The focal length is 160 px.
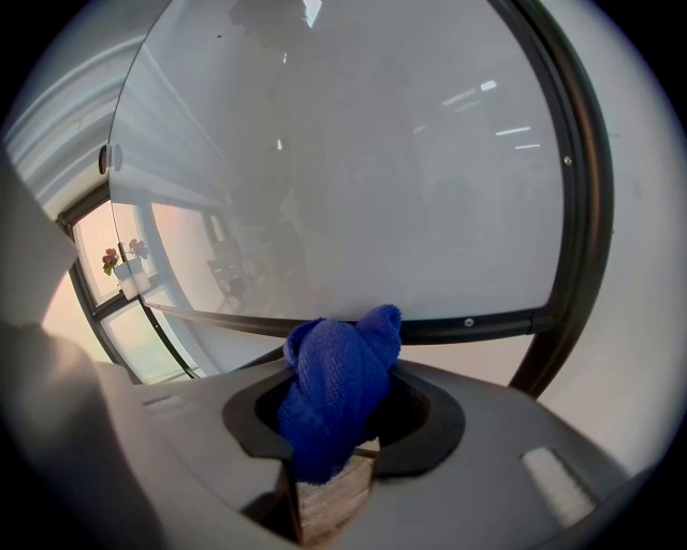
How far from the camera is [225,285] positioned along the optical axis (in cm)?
14.7

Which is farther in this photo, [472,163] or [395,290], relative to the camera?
[395,290]

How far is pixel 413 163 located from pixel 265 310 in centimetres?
15.9

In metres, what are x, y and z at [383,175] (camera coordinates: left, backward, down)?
(-0.020, -0.074, -0.049)

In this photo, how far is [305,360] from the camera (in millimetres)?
72

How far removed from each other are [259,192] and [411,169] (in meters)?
0.094

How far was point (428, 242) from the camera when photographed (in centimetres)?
8.1

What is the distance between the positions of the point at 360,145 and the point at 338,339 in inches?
3.84

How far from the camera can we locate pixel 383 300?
10.3 cm

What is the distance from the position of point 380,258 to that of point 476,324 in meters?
0.074

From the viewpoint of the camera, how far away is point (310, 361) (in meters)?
0.071

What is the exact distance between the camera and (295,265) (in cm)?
11.1

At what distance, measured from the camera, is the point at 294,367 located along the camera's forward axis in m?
0.076

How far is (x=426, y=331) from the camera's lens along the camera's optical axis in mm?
94

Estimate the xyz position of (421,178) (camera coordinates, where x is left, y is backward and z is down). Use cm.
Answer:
(-3.8, -6.9, -4.7)

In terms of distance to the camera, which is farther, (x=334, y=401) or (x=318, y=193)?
(x=318, y=193)
